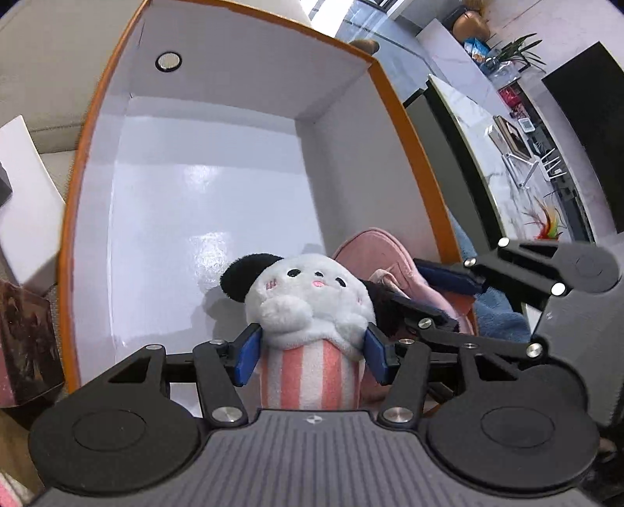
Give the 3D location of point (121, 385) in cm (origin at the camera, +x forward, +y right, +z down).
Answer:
(6.2, -5.3, 3.3)

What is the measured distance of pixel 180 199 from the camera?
199 mm

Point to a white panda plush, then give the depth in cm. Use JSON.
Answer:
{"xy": [308, 304], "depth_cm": 13.6}

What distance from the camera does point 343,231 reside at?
0.28 m

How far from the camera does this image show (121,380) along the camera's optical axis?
7.0 cm

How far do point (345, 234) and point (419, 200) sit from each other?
0.282 feet

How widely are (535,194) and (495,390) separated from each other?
0.97 metres

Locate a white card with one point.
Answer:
[27,195]

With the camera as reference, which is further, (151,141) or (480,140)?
(480,140)

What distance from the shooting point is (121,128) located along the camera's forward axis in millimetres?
176

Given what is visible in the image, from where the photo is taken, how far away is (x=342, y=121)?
0.909ft

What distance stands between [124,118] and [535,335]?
315 millimetres

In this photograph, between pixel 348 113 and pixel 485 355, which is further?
pixel 348 113

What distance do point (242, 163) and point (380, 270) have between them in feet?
0.48

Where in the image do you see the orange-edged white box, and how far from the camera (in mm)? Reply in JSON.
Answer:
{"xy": [218, 187], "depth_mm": 219}

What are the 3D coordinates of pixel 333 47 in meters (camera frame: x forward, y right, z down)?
(0.199, 0.016, -0.183)

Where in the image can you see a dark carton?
[27, 343]

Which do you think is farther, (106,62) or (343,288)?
(106,62)

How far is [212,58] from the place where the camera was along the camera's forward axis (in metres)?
0.18

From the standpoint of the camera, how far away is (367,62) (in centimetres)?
22.0

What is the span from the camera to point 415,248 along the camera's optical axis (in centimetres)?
21.8
